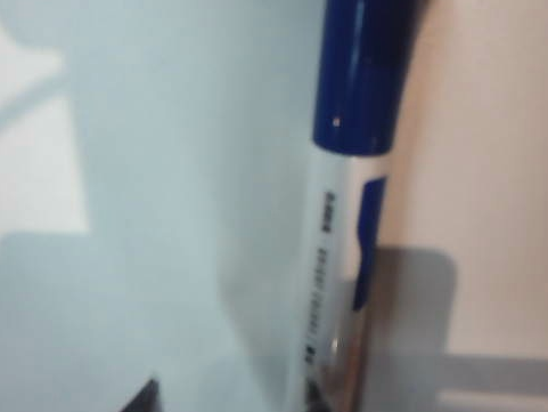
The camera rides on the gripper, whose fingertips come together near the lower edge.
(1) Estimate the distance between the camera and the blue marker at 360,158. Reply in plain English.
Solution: 91 mm, roughly.
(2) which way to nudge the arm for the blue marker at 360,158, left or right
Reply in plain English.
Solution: Hmm, right.
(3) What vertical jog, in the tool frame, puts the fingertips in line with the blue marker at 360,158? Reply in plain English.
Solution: Go 40 mm up.
